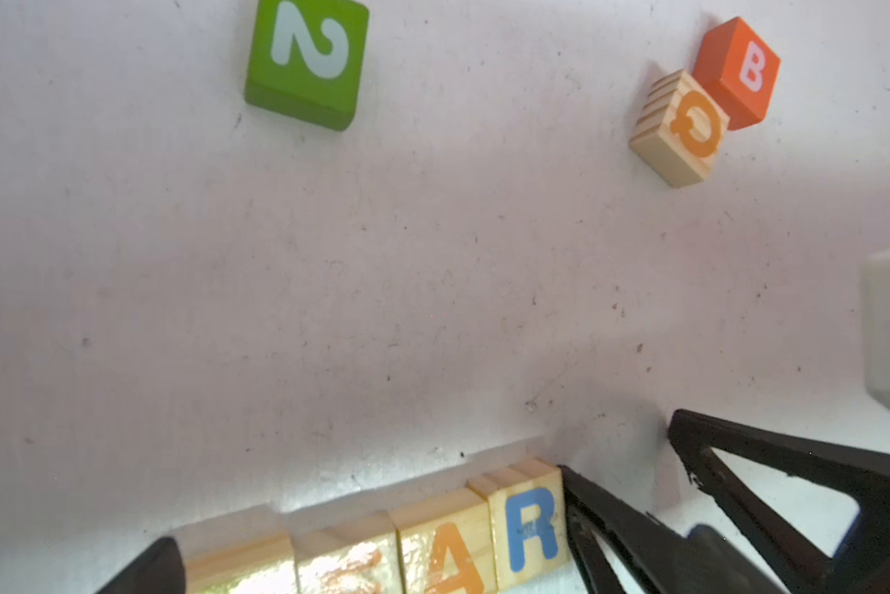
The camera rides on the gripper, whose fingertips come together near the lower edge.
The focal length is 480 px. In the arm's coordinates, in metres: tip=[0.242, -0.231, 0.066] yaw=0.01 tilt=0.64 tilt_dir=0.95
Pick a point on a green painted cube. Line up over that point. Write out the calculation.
Green painted cube: at (304, 75)
Going straight down, the gripper lands at: (339, 478)
Error right in the image: about -0.015 m
Error up in the image: about 0.107 m
Image right, in the arm's axes = (cos(yaw), sin(yaw)) = (cos(0.01), sin(0.01)) = (1.000, 0.010)
Image up, in the arm's axes = (-sin(yaw), cos(yaw)) = (-0.010, 1.000)
Move = error right * image right + error up * image up = -0.015 * (1.000, 0.010) + 0.107 * (-0.010, 1.000) = (-0.016, 0.107) m
New position = tip + move = (0.242, -0.231) + (-0.016, 0.107) = (0.226, -0.124) m
Length of the move = sqrt((-0.016)^2 + 0.107^2) = 0.108 m
Lined up to begin with (within 0.02 m)? 0.108 >= 0.02, so no
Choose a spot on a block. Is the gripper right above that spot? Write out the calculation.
Block: at (521, 490)
Going straight down, the gripper lands at: (339, 478)
Error right in the image: about 0.056 m
Error up in the image: about -0.007 m
Image right, in the arm's axes = (cos(yaw), sin(yaw)) = (cos(0.01), sin(0.01)) = (1.000, 0.010)
Image up, in the arm's axes = (-sin(yaw), cos(yaw)) = (-0.010, 1.000)
Move = error right * image right + error up * image up = 0.056 * (1.000, 0.010) + (-0.007) * (-0.010, 1.000) = (0.056, -0.006) m
New position = tip + move = (0.242, -0.231) + (0.056, -0.006) = (0.298, -0.237) m
Length of the move = sqrt(0.056^2 + (-0.006)^2) = 0.056 m
Lined up (within 0.02 m)? 0.056 >= 0.02, so no
